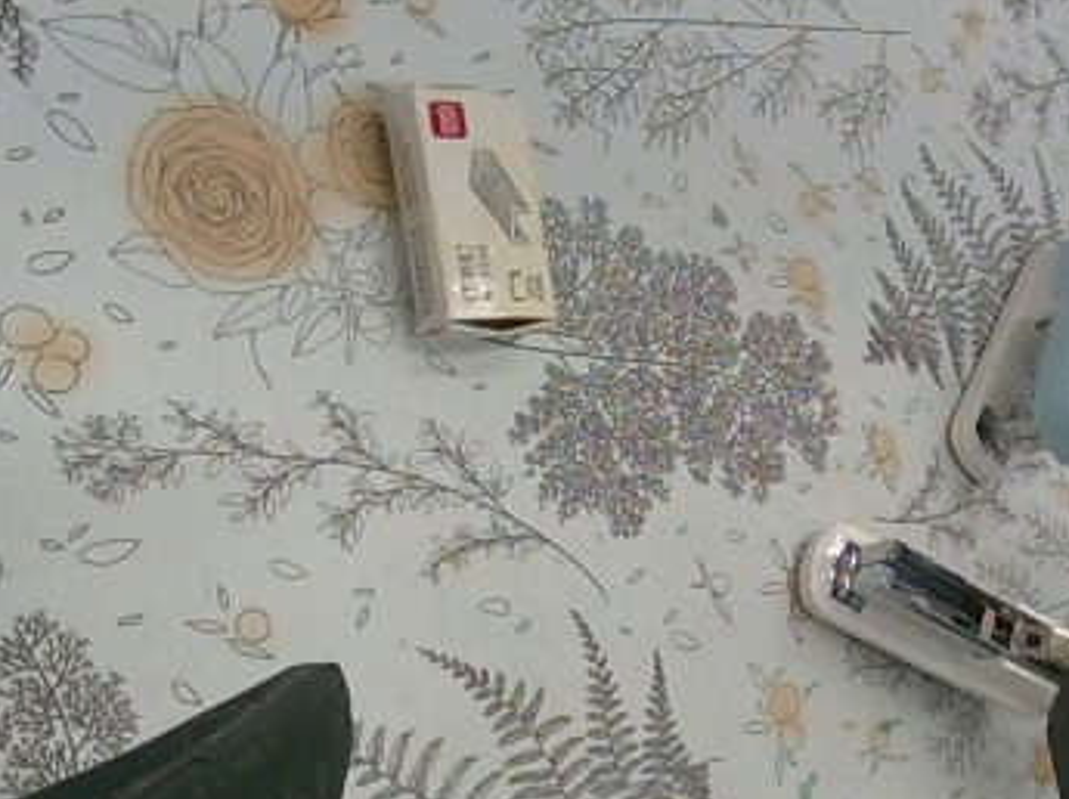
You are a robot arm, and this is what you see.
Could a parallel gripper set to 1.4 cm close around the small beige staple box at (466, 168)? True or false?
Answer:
false
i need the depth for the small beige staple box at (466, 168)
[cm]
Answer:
I'd say 27.8 cm.
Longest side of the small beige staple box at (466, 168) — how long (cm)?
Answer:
It comes to about 5.6 cm.
